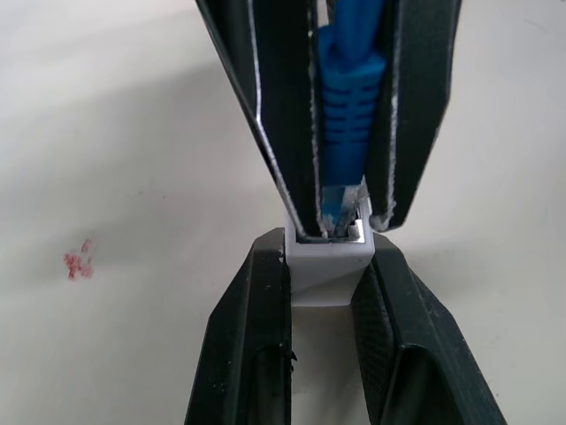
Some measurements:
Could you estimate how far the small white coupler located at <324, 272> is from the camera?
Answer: 7.7 cm
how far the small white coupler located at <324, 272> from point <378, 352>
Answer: 1.9 cm
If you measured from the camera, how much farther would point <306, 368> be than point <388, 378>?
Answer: 2.4 cm
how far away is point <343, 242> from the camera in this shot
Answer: 7.3 cm
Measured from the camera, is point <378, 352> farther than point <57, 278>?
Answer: No
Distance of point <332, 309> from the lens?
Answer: 9.1 cm
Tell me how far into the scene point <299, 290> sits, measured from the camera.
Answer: 8.3 cm
